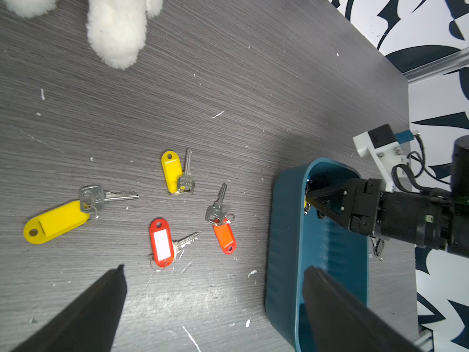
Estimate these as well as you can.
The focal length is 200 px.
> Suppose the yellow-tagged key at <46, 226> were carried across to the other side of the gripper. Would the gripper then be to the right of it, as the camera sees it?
No.
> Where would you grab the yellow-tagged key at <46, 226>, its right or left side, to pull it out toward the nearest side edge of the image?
Left.
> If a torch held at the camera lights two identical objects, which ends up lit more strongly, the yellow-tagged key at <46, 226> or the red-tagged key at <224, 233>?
The yellow-tagged key.
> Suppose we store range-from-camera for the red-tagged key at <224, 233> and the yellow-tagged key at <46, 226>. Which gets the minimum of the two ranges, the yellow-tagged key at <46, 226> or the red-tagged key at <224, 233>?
The yellow-tagged key.
